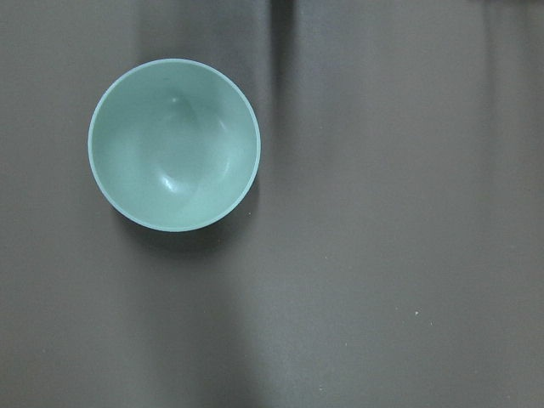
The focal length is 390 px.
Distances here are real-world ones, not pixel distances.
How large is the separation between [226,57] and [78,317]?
27.8 centimetres

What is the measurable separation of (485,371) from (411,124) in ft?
0.801

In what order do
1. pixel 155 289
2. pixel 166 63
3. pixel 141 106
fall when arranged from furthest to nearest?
pixel 155 289
pixel 141 106
pixel 166 63

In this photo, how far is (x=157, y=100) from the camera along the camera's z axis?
1.146 feet

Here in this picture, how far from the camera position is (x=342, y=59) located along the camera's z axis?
0.366 m

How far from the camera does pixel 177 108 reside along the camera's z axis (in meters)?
0.359

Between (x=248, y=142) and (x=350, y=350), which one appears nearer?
(x=248, y=142)

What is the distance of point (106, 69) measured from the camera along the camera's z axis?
36.3 centimetres

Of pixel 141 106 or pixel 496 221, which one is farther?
pixel 496 221

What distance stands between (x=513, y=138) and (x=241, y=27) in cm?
27.5

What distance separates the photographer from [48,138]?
363 millimetres

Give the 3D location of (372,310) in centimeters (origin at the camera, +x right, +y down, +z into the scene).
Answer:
(9.4, 10.2, 37.0)

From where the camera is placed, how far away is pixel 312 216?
1.206 ft

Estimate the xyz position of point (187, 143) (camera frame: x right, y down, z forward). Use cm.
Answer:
(-7.9, -5.5, 36.3)

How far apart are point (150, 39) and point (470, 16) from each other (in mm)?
299

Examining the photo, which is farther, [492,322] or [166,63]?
[492,322]

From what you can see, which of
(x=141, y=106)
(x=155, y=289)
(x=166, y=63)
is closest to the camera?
(x=166, y=63)

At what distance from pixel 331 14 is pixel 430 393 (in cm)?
36.9

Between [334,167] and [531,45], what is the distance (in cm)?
21.8

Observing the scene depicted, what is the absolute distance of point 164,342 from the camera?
0.367 metres

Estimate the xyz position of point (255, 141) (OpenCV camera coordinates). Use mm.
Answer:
(-14, -49, 317)

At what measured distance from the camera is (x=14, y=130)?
0.362 m

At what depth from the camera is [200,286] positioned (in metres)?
0.367
